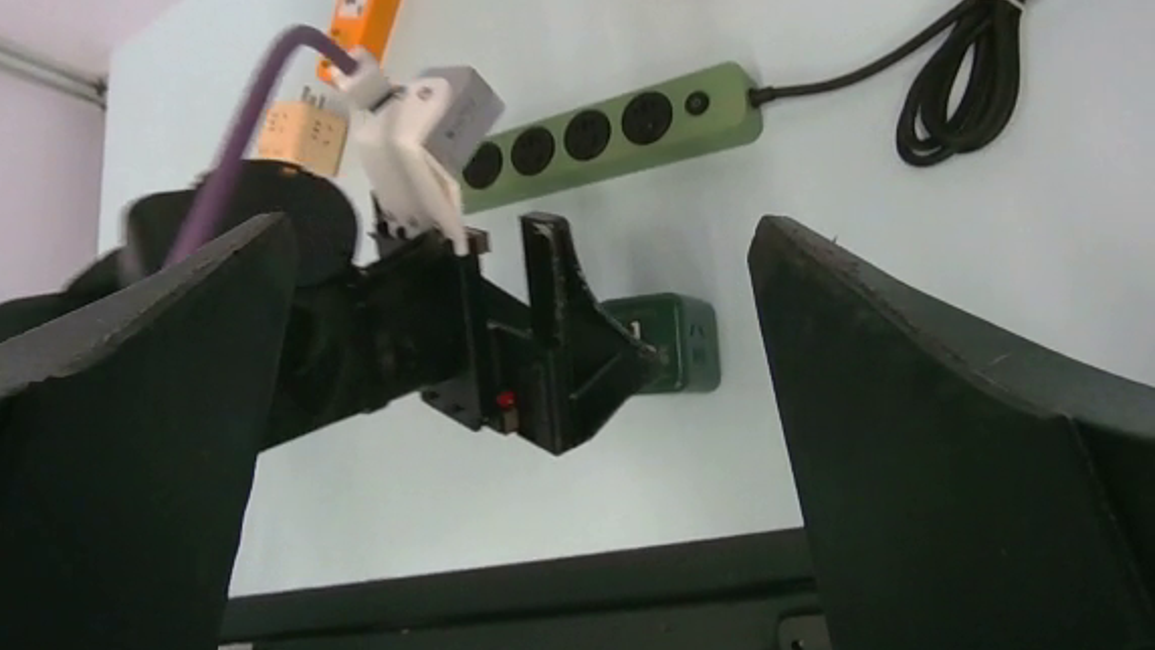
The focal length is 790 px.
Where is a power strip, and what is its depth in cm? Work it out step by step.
Position in the image: (610, 134)
Edge pixels: (597, 104), (616, 177)
Size in pixels = sqrt((616 - 597)^2 + (177 - 104)^2) = 75 px
Physical size: about 5.4 cm
Depth = focal length * physical size / size in pixels = 790 * 5.4 / 75 = 56.9 cm
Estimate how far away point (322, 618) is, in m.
0.632
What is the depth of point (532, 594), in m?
0.535
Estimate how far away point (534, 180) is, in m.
0.598
